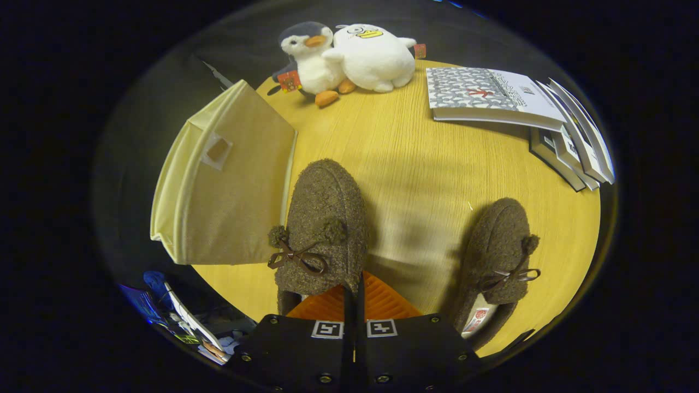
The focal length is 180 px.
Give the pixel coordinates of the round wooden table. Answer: column 403, row 158
